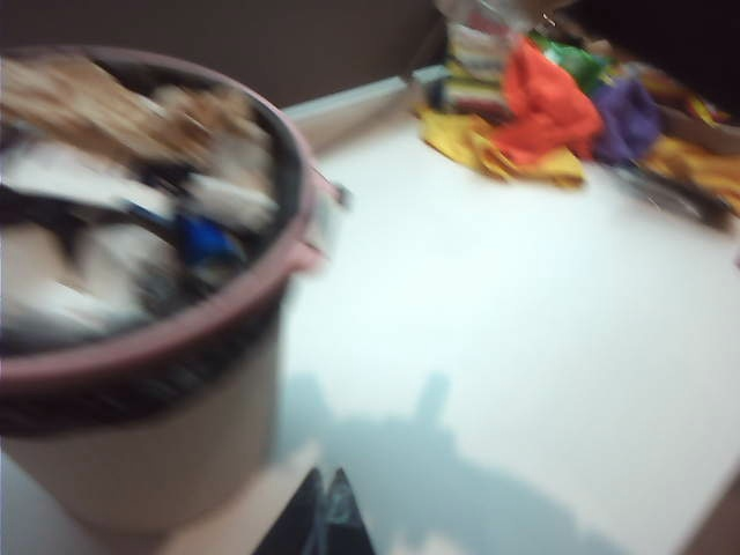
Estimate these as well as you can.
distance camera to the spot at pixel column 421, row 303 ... 59.2 centimeters
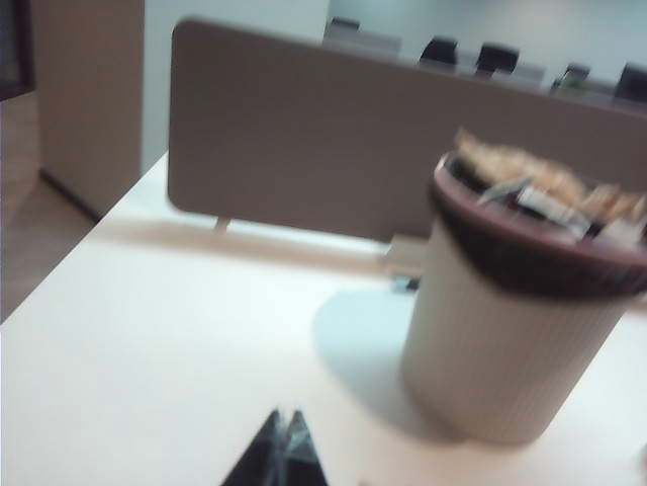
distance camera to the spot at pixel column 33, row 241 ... 209.6 centimeters
